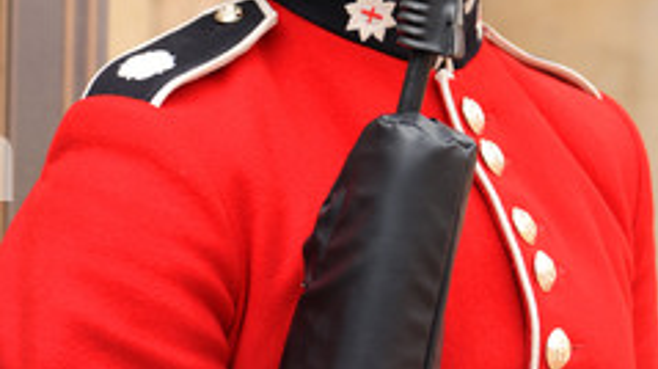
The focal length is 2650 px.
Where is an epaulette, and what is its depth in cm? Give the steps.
Pixel: (185, 50)
Edges: (83, 97), (273, 9)
Size in pixels = √((273 - 83)² + (97 - 9)²) = 209 px
Real size ≈ 11.9 cm
Distance = focal length · real size / size in pixels = 2650 · 11.9 / 209 = 150.9 cm
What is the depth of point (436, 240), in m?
1.37
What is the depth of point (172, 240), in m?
1.40
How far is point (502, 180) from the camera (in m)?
1.55
